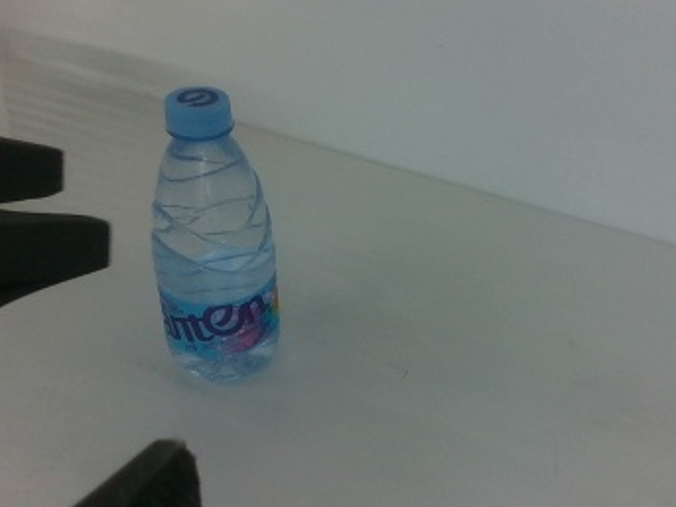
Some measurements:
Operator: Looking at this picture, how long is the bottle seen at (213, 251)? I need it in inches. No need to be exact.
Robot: That's around 6 in.
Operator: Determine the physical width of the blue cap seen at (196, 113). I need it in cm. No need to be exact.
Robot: Looks like 3 cm.
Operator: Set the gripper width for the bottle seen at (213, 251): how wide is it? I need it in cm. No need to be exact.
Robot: I'd estimate 6 cm.
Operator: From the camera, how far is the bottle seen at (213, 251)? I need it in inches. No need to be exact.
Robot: It's 18 in away.
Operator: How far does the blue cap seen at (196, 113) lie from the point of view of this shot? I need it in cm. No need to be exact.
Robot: I'd estimate 42 cm.
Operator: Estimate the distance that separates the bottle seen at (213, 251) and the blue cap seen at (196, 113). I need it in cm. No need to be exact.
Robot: 7 cm or so.
